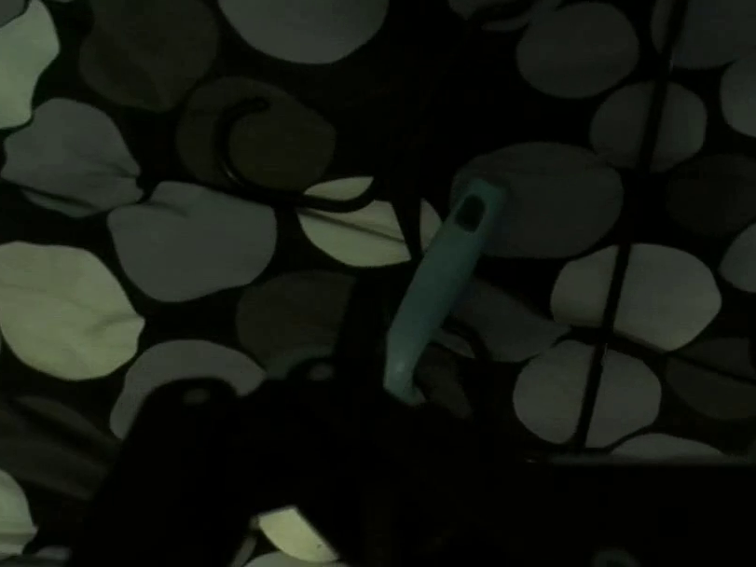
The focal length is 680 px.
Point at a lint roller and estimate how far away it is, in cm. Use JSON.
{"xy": [442, 297], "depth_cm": 36.4}
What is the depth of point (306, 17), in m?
0.350
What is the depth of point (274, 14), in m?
0.351
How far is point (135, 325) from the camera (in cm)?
39.4
